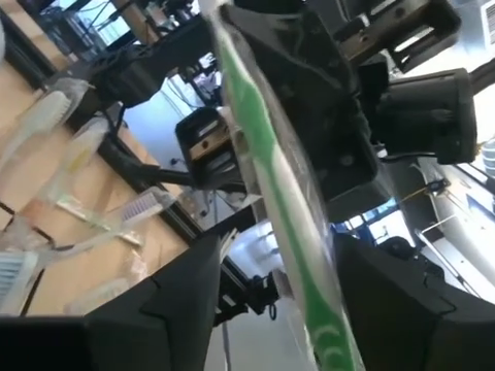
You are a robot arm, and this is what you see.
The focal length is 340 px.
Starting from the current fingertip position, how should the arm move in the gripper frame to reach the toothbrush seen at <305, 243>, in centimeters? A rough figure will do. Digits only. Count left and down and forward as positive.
[-1, -1, -1]
